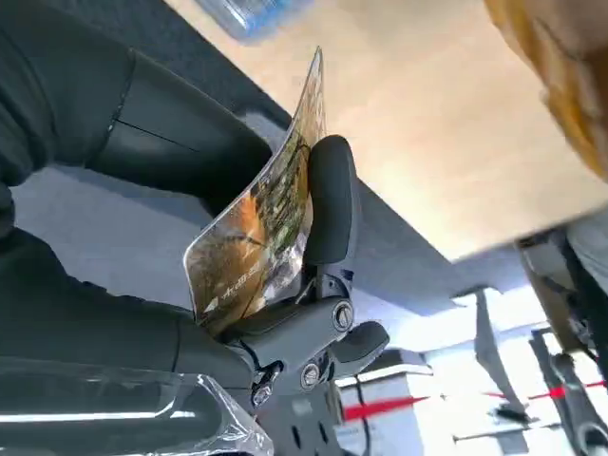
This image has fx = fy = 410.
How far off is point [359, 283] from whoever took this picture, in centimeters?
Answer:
288.0 cm
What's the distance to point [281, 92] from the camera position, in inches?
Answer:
10.4 in
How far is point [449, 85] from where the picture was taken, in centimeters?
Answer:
28.2 cm
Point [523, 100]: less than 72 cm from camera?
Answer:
yes
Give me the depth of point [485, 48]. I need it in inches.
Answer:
10.2 in
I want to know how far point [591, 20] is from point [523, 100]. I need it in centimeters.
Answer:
16.1 cm
